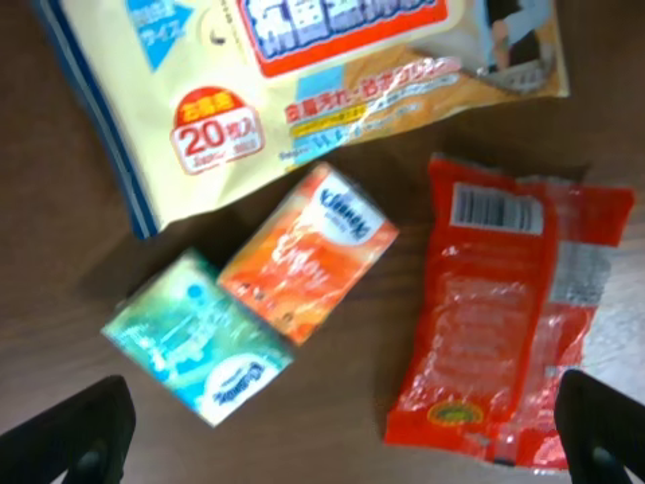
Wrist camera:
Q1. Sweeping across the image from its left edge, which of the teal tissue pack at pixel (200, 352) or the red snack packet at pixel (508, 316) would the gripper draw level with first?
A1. the teal tissue pack

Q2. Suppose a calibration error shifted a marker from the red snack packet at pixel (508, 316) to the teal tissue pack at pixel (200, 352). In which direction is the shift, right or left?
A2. left

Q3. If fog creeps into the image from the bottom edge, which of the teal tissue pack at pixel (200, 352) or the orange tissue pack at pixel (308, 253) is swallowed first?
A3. the teal tissue pack

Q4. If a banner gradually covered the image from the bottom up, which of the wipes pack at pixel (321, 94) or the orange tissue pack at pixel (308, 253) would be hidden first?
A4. the orange tissue pack

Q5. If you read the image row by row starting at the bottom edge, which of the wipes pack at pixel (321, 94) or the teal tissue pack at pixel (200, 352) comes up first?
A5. the teal tissue pack

